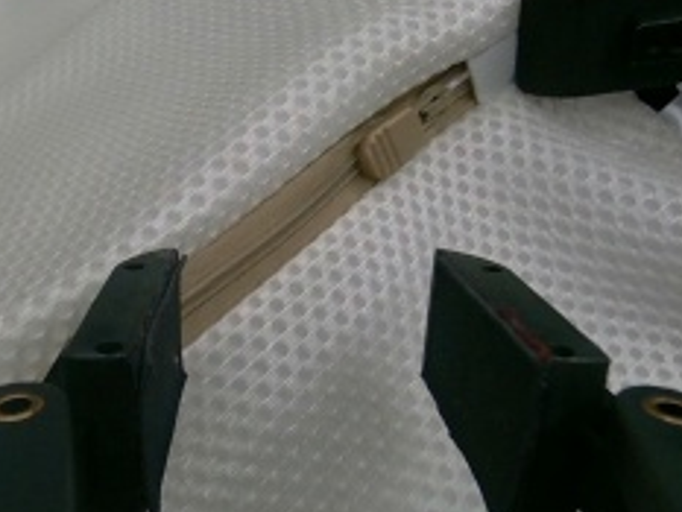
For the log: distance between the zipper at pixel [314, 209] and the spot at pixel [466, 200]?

3.3cm

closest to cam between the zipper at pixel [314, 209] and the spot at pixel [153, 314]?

The spot at pixel [153, 314]

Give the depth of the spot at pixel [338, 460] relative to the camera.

12.0cm

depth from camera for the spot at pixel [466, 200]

14.0cm

